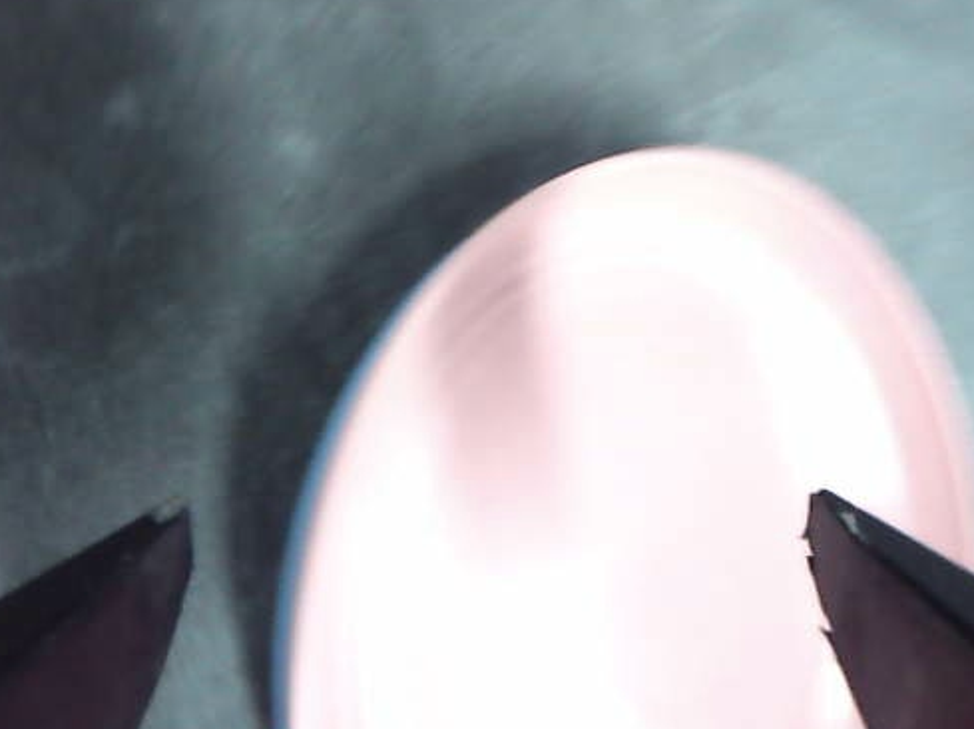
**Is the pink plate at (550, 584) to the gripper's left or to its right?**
right

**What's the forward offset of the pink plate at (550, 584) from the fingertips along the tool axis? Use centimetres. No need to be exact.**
7 centimetres

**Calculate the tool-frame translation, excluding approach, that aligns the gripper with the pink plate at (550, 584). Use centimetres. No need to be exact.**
right 1 centimetre, down 6 centimetres

